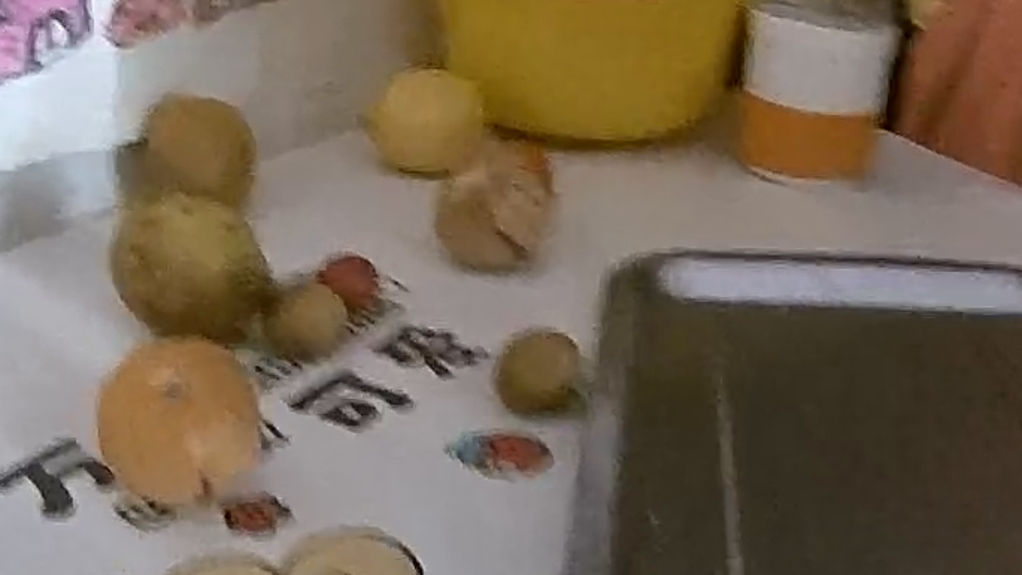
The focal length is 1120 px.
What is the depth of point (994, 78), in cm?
89.0
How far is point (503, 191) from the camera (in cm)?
45.2
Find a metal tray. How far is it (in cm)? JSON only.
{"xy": [807, 433], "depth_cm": 35.2}
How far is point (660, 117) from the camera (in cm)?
62.7
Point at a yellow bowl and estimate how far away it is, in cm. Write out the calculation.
Location: (560, 61)
Endpoints: (445, 35), (731, 62)
Span in pixels = √((731 - 445)² + (62 - 35)²) = 287 px
True span ≈ 16.5 cm
Depth = focal length × true span / span in pixels = 1120 × 16.5 / 287 = 64.4 cm
